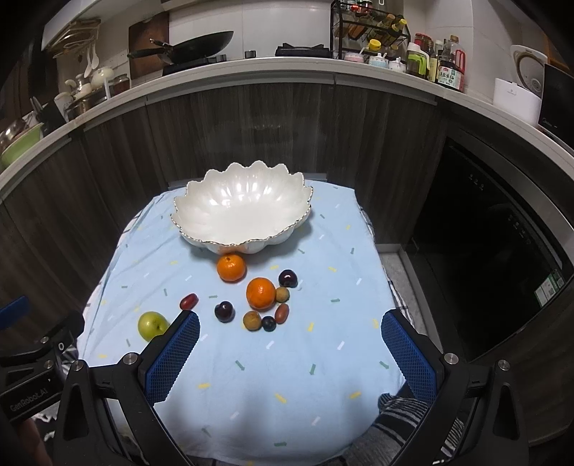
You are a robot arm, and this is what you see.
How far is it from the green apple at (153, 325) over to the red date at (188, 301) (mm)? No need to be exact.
74 millimetres or so.

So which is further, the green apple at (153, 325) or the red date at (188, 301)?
I think the red date.

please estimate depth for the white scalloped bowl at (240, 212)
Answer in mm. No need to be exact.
The depth is 488 millimetres.

